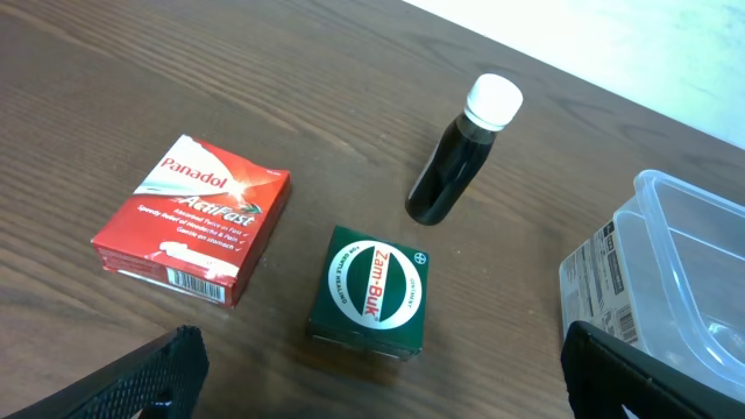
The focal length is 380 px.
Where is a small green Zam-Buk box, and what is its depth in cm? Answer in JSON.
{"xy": [368, 309], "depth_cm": 20.6}
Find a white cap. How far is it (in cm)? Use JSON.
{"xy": [495, 97], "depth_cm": 21.8}
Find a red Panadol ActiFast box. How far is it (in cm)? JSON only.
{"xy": [182, 239], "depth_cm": 19.4}
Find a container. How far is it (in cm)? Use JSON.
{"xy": [653, 277], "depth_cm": 21.1}
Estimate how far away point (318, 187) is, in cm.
28.0
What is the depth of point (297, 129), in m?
0.31
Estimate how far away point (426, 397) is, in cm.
21.0
